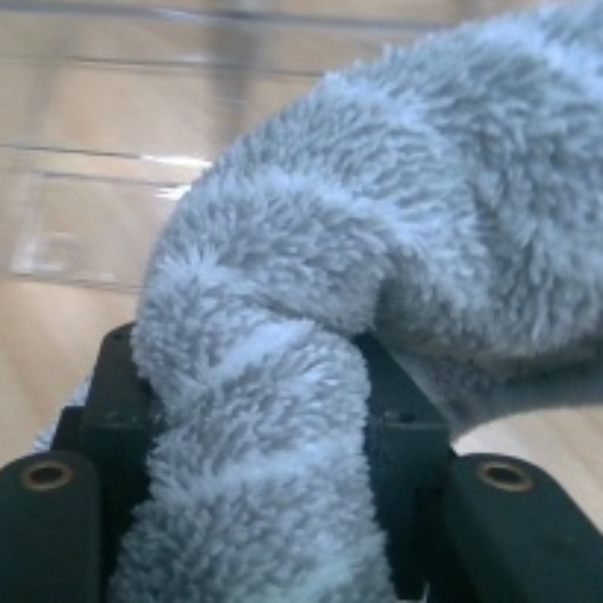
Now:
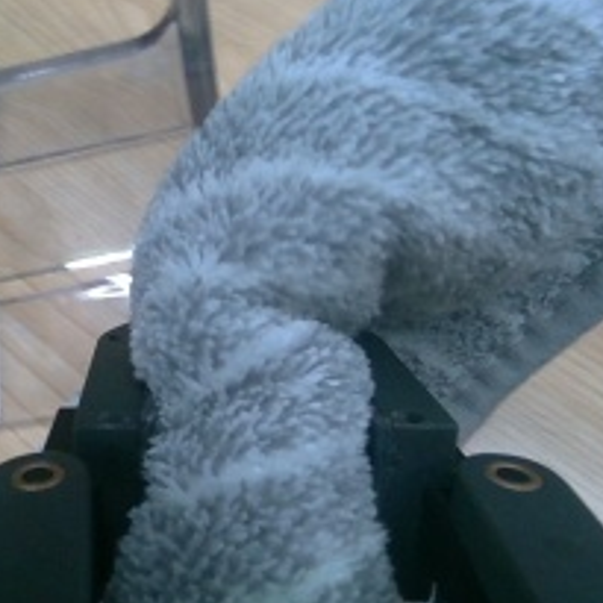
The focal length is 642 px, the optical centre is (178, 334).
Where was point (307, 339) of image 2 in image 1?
moved
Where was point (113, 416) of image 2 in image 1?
on the gripper
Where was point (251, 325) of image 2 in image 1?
moved
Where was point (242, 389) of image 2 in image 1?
moved
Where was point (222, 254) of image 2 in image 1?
moved
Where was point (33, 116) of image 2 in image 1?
hidden
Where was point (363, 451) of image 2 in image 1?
moved
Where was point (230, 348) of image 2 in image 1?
moved
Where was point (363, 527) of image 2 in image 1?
moved
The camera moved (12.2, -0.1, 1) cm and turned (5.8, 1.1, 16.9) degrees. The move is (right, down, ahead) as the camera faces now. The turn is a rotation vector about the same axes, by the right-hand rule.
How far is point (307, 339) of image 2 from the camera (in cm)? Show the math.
Same point in image 1: it moved, so can't triangulate
Depth by eye ≈ 8.1 cm
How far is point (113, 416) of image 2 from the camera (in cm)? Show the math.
Same point in image 1: it moves with the camera, so can't triangulate
Depth by eye ≈ 8.0 cm
